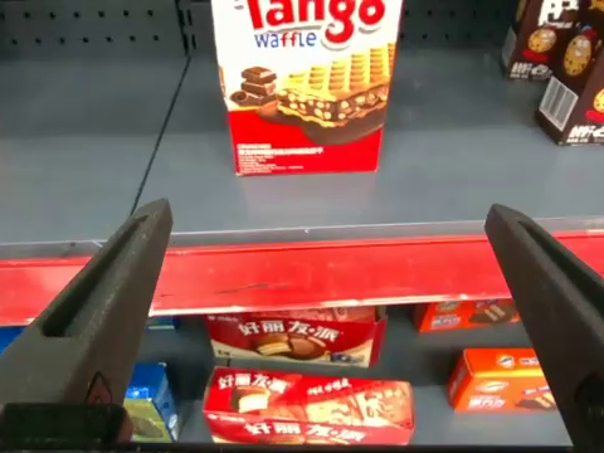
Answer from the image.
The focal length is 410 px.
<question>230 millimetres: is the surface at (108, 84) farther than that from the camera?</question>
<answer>Yes.</answer>
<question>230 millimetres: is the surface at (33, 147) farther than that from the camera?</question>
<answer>Yes.</answer>
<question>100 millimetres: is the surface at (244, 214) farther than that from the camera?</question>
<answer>Yes.</answer>
